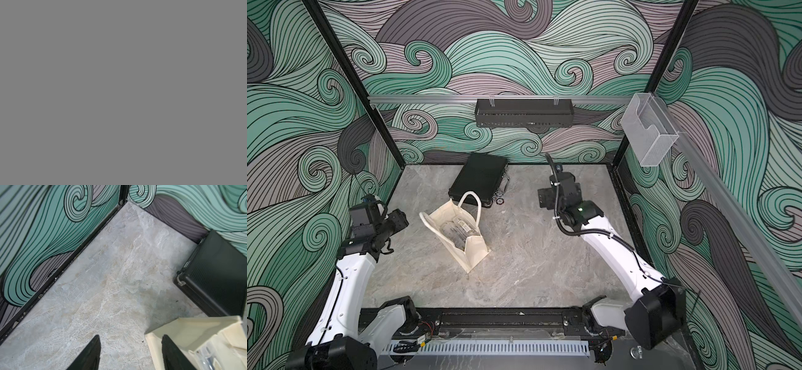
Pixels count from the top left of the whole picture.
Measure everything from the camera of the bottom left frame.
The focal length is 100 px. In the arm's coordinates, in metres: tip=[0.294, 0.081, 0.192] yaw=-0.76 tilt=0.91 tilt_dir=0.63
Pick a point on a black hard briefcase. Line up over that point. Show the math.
Black hard briefcase: at (214, 280)
Where the gripper would land: (113, 332)
Gap right in the image ≈ 0.301 m
Gap up in the image ≈ 0.137 m
Image right, in the arm's axes = (cos(yaw), sin(yaw)) = (cos(-0.76), sin(-0.76)) = (0.725, -0.689)
Image up, in the arm's axes = (-sin(yaw), cos(yaw)) = (0.689, 0.725)
Move = gap right * image right + gap up * image up = 0.301 * (0.725, -0.689) + 0.137 * (0.689, 0.725) = (0.313, -0.108) m
New position = tip + move = (0.294, 0.081) + (0.313, -0.108) = (0.607, -0.027) m
Length of the move = sqrt(0.313^2 + (-0.108)^2) = 0.331 m
Lined up to begin with (within 0.02 m)? 0.331 >= 0.02, so no
